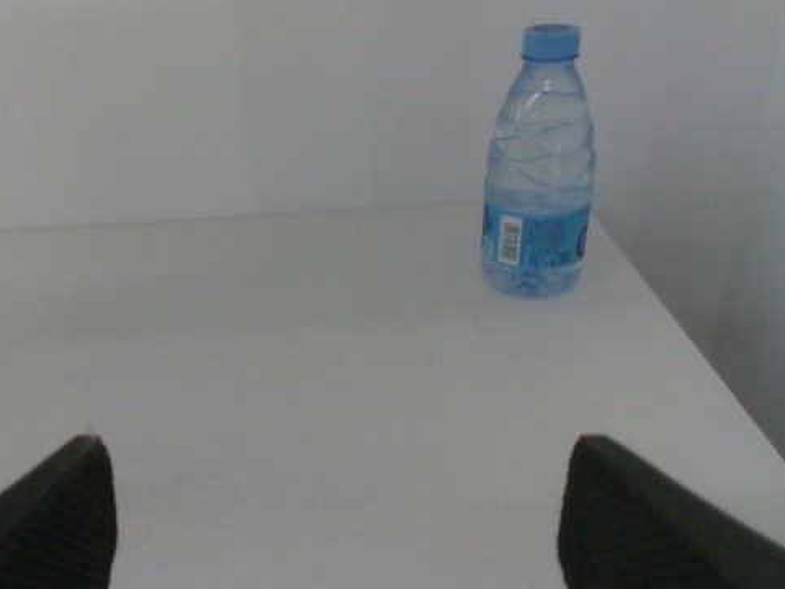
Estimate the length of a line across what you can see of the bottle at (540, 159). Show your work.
Actual size ≈ 6.1 cm
Edges: (490, 153), (594, 167)
Size in pixels = √((594 - 490)² + (167 - 153)²) = 105 px
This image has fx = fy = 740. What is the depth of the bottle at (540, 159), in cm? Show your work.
Distance = focal length × actual size / size in pixels = 740 × 6.1 / 105 = 43.0 cm
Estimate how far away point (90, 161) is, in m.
0.62
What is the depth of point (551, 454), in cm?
36.5
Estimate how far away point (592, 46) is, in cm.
56.1
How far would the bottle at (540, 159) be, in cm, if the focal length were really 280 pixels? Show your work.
Distance = focal length × actual size / size in pixels = 280 × 6.1 / 105 = 16.3 cm
